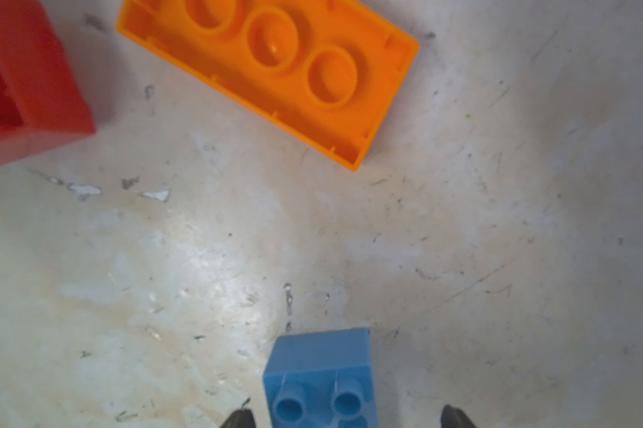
1. Gripper-to-oblong blue brick at (x=323, y=416) alignment offset, please. Report lengths in inches. Format: JSON Use signs: + is right and down.
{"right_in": -0.3, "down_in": -0.1}
2. what depth is the oblong blue brick at (x=323, y=416) at
Report lengths in inches. Format: JSON
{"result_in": 3.6}
